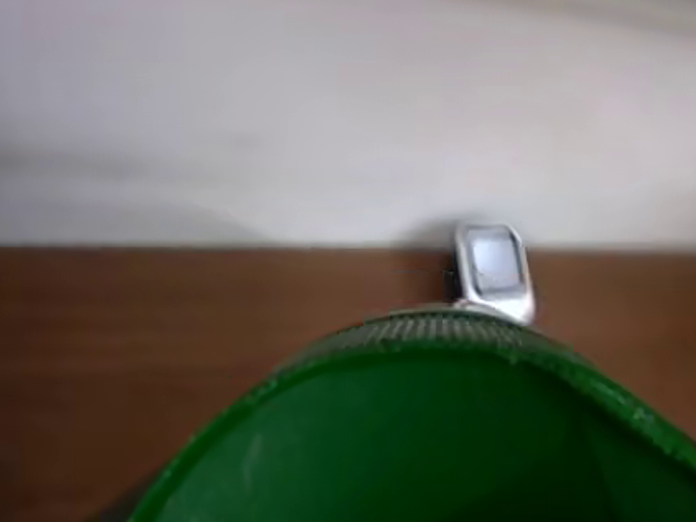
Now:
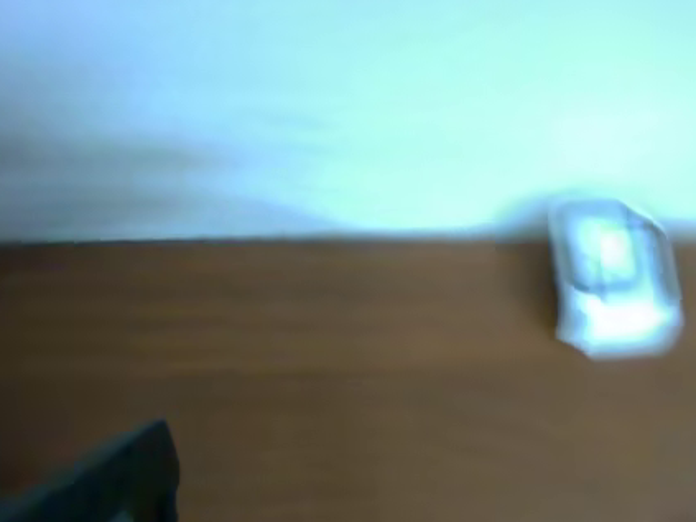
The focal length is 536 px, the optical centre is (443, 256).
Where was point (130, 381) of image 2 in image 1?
[59, 393]
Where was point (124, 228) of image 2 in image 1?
[36, 245]
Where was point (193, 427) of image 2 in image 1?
[132, 431]
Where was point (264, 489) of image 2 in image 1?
hidden
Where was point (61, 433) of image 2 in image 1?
out of view
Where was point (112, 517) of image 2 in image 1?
on the gripper
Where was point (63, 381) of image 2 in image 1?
out of view
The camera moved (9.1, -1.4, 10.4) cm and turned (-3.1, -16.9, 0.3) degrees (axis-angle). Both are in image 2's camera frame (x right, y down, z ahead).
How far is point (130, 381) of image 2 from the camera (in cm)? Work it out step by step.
In image 1: (59, 393)
Lens distortion: small
Corrected for the turn = (59, 393) rotated by (3.1, 16.9, -0.3) degrees = (265, 347)
Disparity in x = 265 - 130 = 135 px
Pixels from centre = 265 - 443 = -178 px
Depth = (focal length · move right - pixels from centre · move ahead) / disparity = (536 · 9.1 - (-178) · 10.4) / 135 = (4877.6 - (-1851.2)) / 135 = 6728.8 / 135 = 49.8 cm
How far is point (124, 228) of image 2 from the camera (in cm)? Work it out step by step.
In image 1: (36, 245)
Lens distortion: small
Corrected for the turn = (36, 245) rotated by (3.1, 16.9, -0.3) degrees = (244, 221)
Disparity in x = 244 - 124 = 120 px
Pixels from centre = 244 - 443 = -199 px
Depth = (focal length · move right - pixels from centre · move ahead) / disparity = (536 · 9.1 - (-199) · 10.4) / 120 = (4877.6 - (-2069.6)) / 120 = 6947.2 / 120 = 57.9 cm
